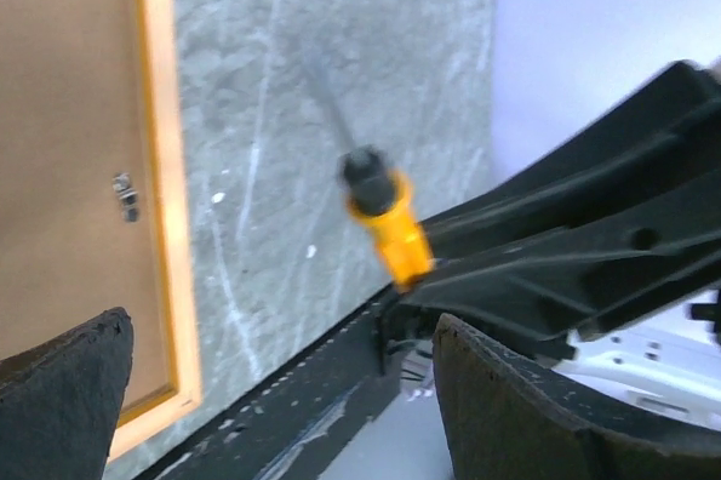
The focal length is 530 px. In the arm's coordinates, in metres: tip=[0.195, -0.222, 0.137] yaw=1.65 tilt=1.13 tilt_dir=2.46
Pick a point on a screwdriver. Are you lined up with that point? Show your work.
Screwdriver: at (381, 192)
Spot straight below the gripper: (52, 271)
Gap right in the image ≈ 0.014 m
Gap up in the image ≈ 0.037 m
Image right, in the arm's axes = (cos(yaw), sin(yaw)) = (cos(1.65), sin(1.65)) = (-0.079, 0.997)
Image up, in the arm's axes = (-sin(yaw), cos(yaw)) = (-0.997, -0.079)
Move = gap right · image right + gap up · image up = 0.014 · (-0.079, 0.997) + 0.037 · (-0.997, -0.079) = (-0.038, 0.011) m
Goal = tip + move = (0.195, -0.222) + (-0.038, 0.011) = (0.157, -0.211) m
Distance to move = √((-0.038)² + 0.011²) = 0.040 m
Lined up (within 0.02 m)? 0.040 ≥ 0.02, so no
